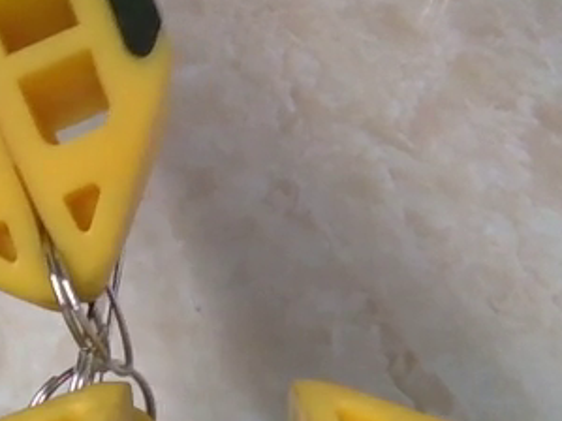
Estimate the camera's range to the spot at (275,378). [inches]
Its depth is about 15.8 inches.

Is the camera closer to the spot at (158,296) than to the spot at (459,170)?
yes

Quick check: how far is the spot at (327,177) from the spot at (275,378)? [inches]
They're about 6.0 inches apart.

Out of the spot at (551,363) and the spot at (339,49), which is closer in?
Looks like the spot at (551,363).

If you measured straight from the spot at (551,363) to the spot at (459,170) with a ruler, what would you get? [inches]
About 5.8 inches.

Which one is deeper in the image, the spot at (327,177) or the spot at (296,51)?
The spot at (296,51) is farther.

